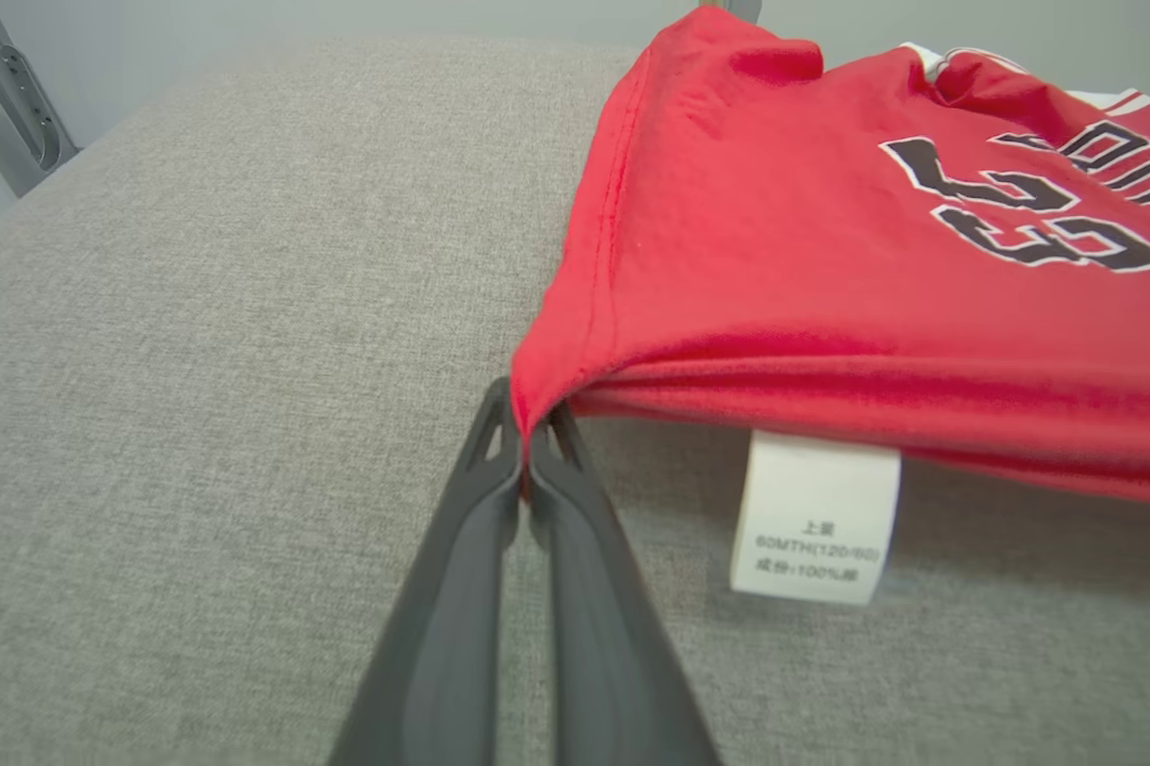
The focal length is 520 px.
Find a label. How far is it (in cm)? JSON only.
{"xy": [814, 516], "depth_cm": 10.0}
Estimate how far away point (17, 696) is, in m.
0.111
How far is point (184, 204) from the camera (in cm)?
21.9
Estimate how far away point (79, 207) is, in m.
0.226
